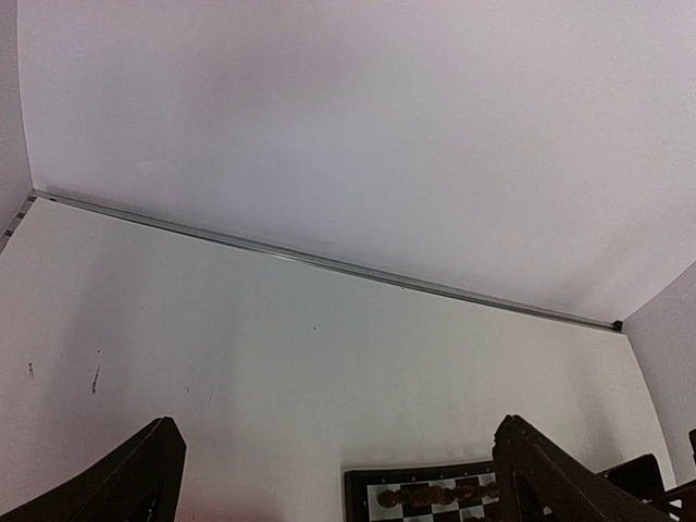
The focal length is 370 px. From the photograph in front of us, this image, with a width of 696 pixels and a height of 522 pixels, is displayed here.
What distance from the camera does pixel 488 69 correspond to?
292 millimetres

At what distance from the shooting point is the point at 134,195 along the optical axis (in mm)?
379

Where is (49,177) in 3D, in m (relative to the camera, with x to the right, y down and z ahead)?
(-0.345, -0.093, 0.344)

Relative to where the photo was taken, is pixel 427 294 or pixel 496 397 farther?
pixel 427 294

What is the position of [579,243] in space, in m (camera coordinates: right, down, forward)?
(0.364, -0.019, 0.479)

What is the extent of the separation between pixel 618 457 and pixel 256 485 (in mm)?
563

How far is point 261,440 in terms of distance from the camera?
0.284 m

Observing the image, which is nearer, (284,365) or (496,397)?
(284,365)

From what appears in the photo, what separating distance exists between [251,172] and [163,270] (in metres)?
0.136

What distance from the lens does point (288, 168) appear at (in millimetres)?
370

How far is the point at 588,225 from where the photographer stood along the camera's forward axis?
1.482ft

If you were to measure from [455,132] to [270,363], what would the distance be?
28.9 centimetres

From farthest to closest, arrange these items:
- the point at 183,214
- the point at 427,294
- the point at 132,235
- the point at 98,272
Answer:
the point at 427,294 → the point at 183,214 → the point at 132,235 → the point at 98,272

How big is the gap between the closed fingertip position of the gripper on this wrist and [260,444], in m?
0.226

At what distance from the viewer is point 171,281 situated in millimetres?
348

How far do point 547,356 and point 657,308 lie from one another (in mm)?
420

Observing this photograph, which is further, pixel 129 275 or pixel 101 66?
pixel 129 275

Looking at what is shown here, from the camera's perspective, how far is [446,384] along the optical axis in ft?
1.306

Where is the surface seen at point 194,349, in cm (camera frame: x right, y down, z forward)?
(-13.1, 8.6, 31.3)

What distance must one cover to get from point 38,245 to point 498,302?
2.088 feet

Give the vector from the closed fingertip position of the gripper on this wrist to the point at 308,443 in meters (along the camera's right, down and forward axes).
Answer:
(-0.026, 0.113, 0.205)

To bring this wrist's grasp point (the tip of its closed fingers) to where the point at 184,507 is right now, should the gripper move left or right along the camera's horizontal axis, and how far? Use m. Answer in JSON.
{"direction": "left", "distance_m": 0.117}

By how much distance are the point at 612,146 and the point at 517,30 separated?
20.6 centimetres

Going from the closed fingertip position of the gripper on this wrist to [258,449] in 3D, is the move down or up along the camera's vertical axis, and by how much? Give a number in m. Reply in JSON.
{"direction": "down", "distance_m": 0.110}

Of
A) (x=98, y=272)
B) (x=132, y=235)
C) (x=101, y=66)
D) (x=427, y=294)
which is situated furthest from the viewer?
(x=427, y=294)

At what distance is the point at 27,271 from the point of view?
28.0 centimetres

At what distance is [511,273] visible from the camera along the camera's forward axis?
20.64 inches
